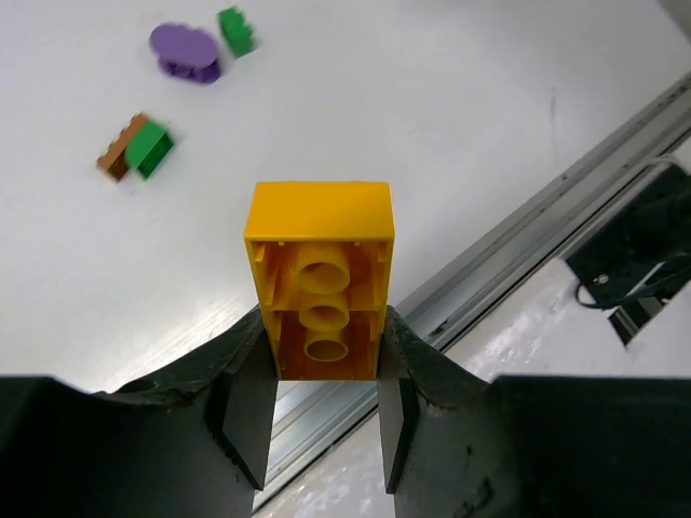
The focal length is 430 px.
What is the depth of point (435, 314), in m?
0.45
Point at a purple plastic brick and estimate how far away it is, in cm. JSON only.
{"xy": [186, 51], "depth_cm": 39.7}
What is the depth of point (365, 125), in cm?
45.0
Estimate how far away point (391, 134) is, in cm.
45.3
